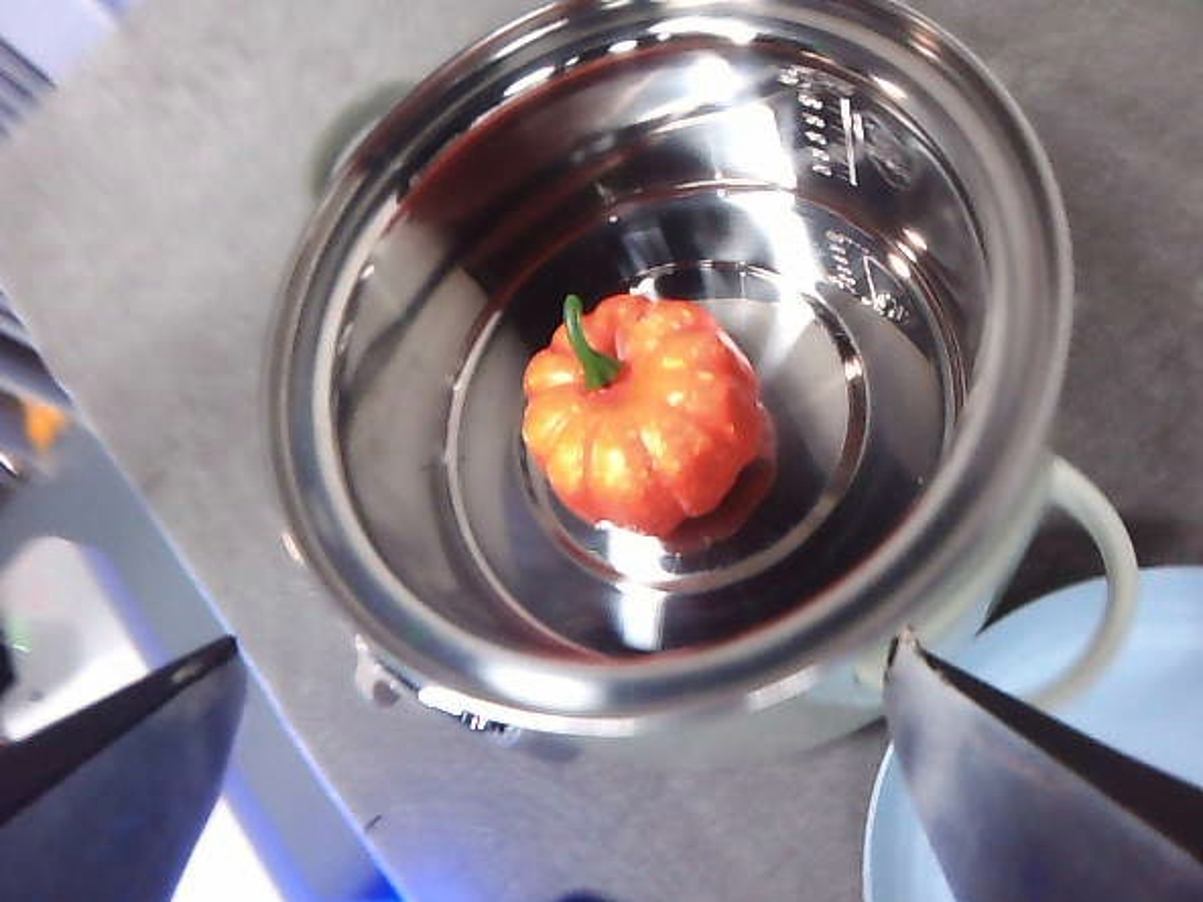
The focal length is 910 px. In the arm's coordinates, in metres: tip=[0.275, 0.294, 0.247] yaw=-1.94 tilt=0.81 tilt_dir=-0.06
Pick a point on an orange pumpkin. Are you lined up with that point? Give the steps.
Orange pumpkin: pixel (641, 413)
Spot straight below the gripper: (751, 784)
Error right in the picture: about -0.014 m
Error up in the picture: about 0.101 m
Picture right, in the arm's axes = (cos(yaw), sin(yaw)) = (cos(-1.94), sin(-1.94)) = (-0.361, -0.933)
Picture up, in the arm's axes = (-sin(yaw), cos(yaw)) = (0.933, -0.361)
Move = error right * picture right + error up * picture up = -0.014 * (-0.361, -0.933) + 0.101 * (0.933, -0.361) = (0.099, -0.023) m
Goal = tip + move = (0.275, 0.294) + (0.099, -0.023) = (0.374, 0.271) m
Length of the move = sqrt(0.099^2 + (-0.023)^2) = 0.102 m
Lined up (within 0.02 m)? 0.102 >= 0.02, so no
